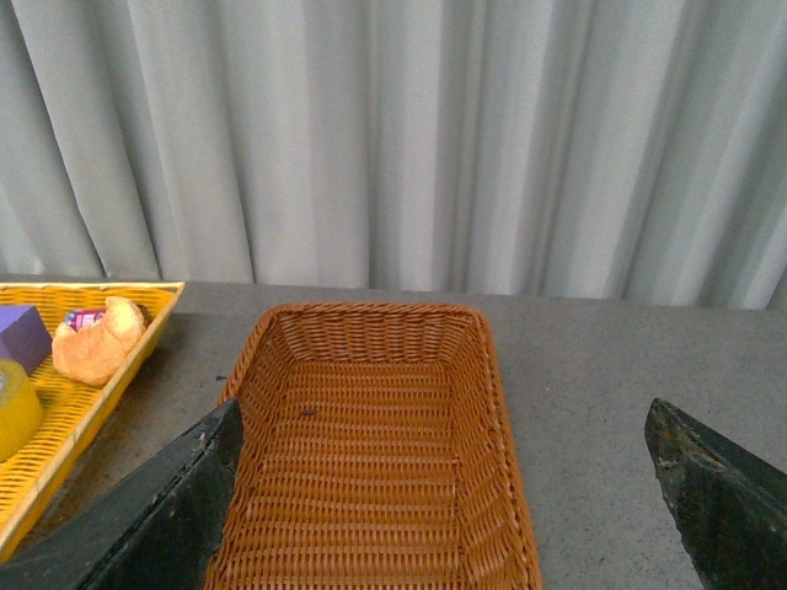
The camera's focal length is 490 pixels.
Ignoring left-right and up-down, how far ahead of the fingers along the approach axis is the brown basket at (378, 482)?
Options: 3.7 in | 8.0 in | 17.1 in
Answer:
8.0 in
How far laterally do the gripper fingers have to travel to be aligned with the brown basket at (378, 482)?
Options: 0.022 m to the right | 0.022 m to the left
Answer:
0.022 m to the left
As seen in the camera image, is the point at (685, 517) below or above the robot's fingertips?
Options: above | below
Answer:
below
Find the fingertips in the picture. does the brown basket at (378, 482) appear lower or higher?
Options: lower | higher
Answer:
lower
